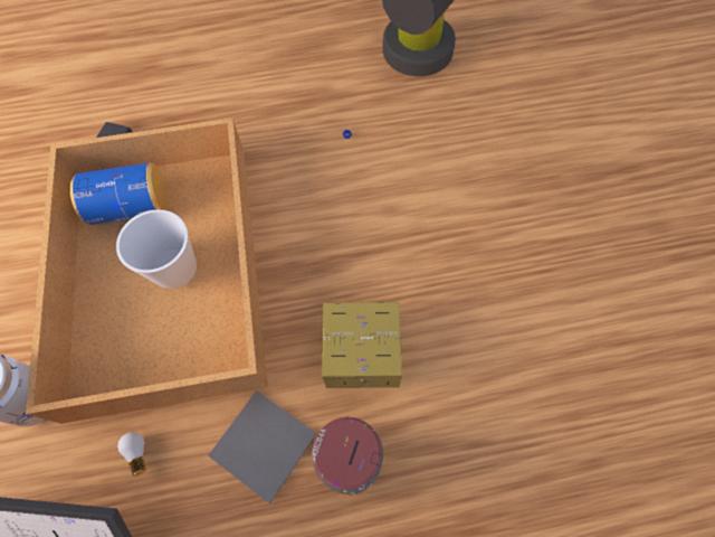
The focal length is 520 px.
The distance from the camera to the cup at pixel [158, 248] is 72.7 centimetres.
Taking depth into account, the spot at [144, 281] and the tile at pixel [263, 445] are 28.6 centimetres apart.
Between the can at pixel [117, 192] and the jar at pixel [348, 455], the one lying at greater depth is the can.
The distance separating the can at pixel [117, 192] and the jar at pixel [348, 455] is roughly 47.1 centimetres.
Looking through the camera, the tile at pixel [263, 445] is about 62.8 centimetres away.
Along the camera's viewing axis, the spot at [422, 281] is 72.1 centimetres out.
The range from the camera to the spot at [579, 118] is 83.6 centimetres.
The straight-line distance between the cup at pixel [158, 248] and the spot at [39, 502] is 36.7 centimetres.
